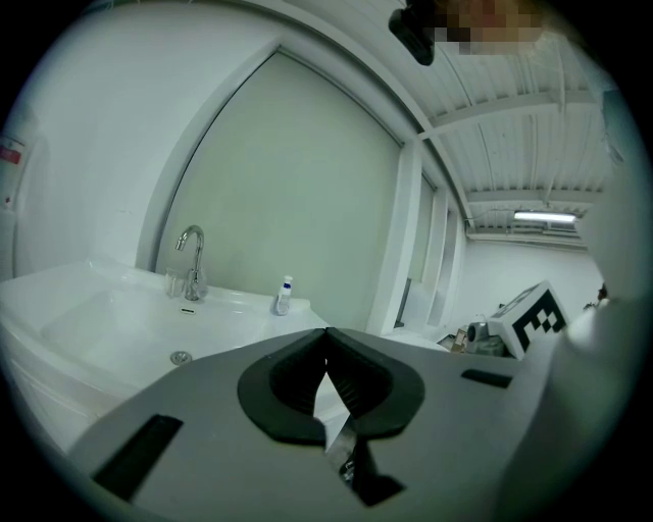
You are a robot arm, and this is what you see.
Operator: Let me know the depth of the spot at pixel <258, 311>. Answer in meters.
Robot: Approximately 0.544 m.
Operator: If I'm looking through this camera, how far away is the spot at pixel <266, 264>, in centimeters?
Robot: 73.7 cm, roughly.
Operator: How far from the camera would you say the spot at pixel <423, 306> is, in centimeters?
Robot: 166.5 cm.
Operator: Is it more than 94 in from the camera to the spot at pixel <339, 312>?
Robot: no
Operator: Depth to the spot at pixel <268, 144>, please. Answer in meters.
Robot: It's 0.663 m away.
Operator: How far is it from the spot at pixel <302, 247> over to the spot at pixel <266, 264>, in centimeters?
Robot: Best guess: 21.4 cm.
